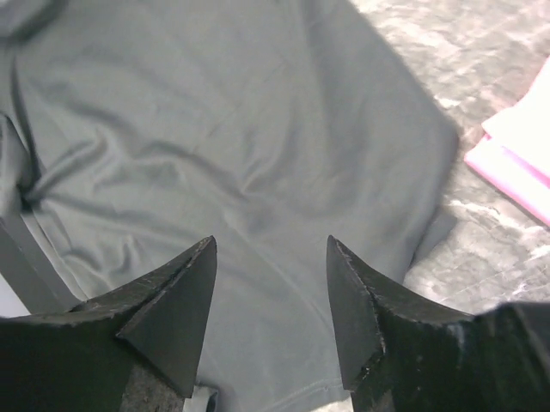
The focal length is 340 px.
[INFO] the grey cloth @ (264, 126) offset left or right of the jaws: 1 centimetre left
[INFO] end effector approach distance the grey cloth @ (264, 126): 16 centimetres
